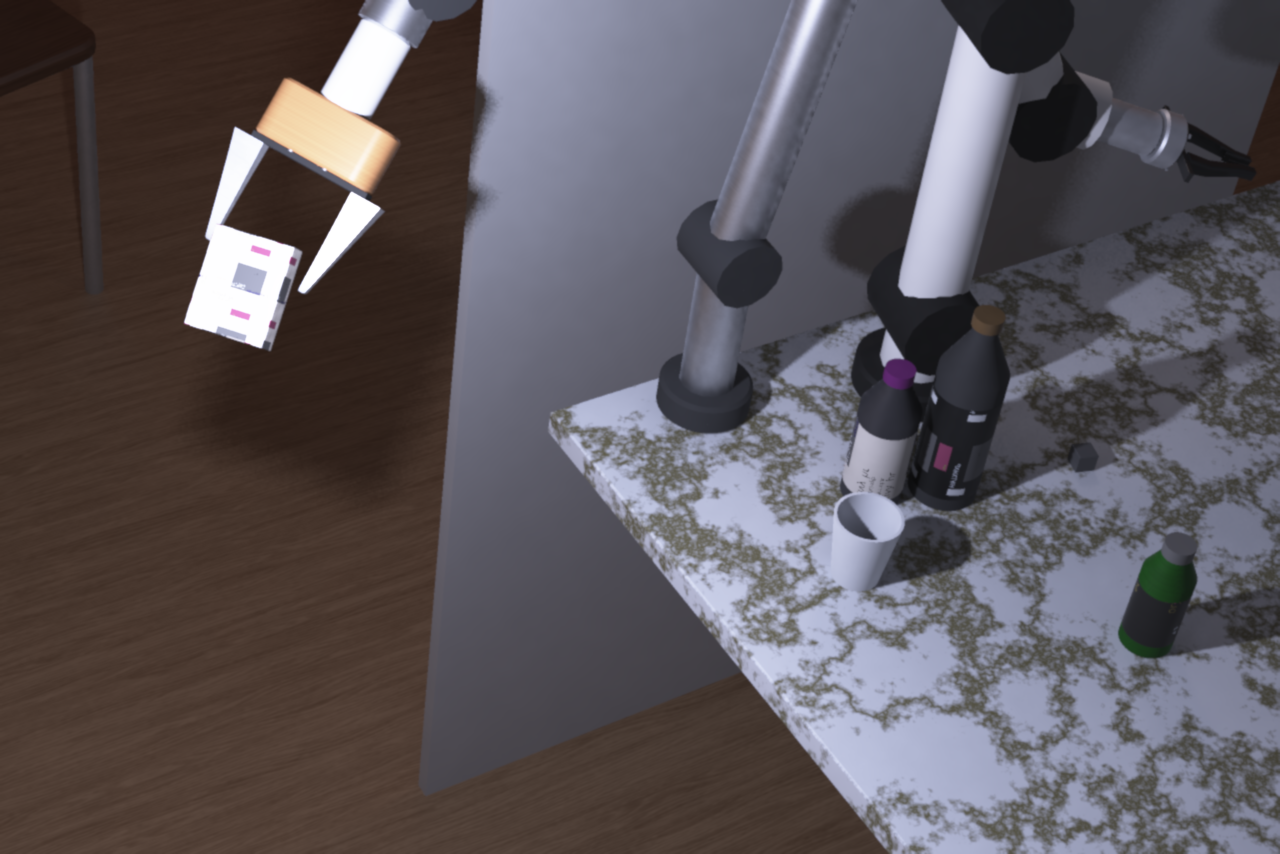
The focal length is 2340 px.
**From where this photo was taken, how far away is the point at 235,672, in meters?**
~3.09 m

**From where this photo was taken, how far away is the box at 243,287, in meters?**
~1.97 m

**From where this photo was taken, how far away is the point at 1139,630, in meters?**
~2.18 m

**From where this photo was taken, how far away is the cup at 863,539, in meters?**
~2.16 m

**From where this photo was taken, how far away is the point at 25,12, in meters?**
~3.36 m

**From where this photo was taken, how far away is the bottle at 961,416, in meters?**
~2.24 m

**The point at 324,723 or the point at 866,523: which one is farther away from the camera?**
the point at 324,723

